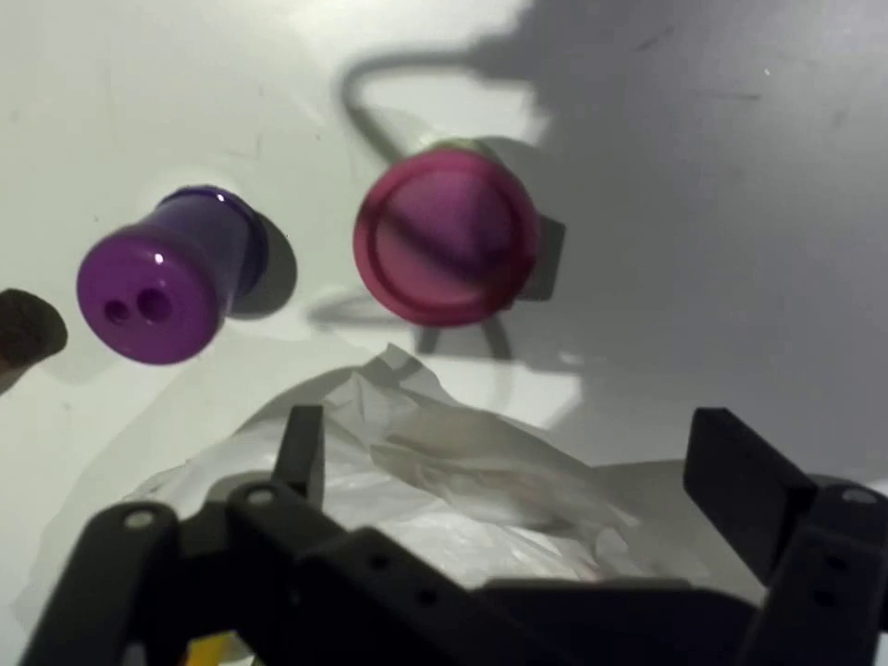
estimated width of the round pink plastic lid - 51 mm
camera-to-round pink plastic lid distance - 188 mm
